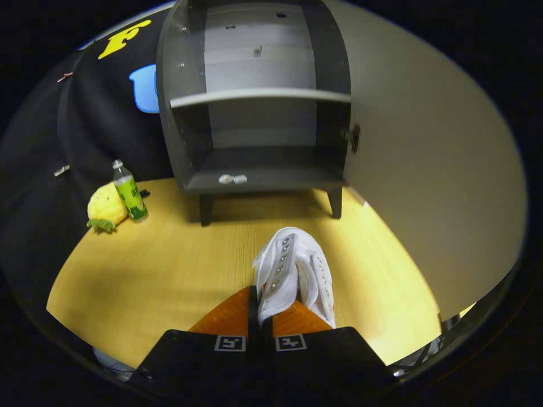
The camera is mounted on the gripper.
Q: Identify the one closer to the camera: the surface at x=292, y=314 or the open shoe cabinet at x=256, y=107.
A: It looks like the surface at x=292, y=314 is nearer.
